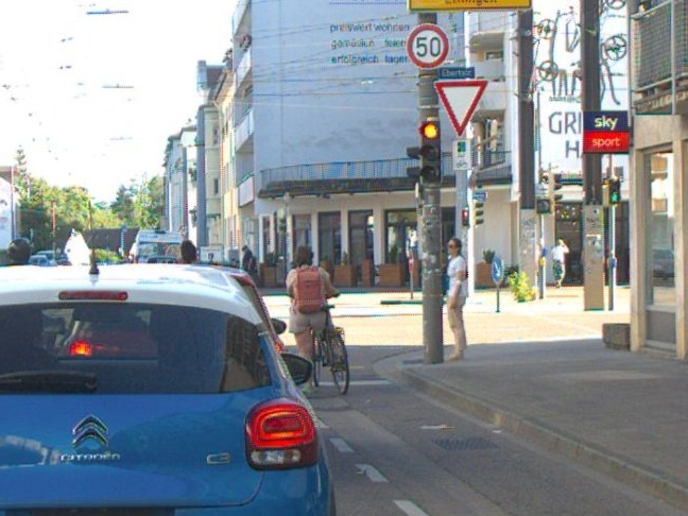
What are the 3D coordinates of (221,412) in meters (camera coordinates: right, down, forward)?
(-0.41, 0.49, 5.66)

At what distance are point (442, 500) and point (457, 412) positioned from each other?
6.10 m

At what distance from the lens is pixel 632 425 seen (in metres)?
14.1

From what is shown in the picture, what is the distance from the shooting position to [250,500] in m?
5.60

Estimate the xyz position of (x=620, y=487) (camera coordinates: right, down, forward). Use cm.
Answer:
(183, 146, 1147)

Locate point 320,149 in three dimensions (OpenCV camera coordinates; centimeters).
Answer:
(-105, -449, 7409)

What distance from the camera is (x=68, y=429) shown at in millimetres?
5538

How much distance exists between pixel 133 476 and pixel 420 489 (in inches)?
254

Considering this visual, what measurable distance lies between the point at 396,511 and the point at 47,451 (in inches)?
208

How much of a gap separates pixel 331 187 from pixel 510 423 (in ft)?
174

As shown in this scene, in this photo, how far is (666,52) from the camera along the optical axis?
20099 mm

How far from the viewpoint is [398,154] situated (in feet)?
245

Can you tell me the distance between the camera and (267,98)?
74093mm

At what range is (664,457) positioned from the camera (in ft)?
39.3

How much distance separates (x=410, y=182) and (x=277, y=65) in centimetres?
748

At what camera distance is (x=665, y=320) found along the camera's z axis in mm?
22441

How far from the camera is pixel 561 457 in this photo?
13.2m

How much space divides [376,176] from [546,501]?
2510 inches
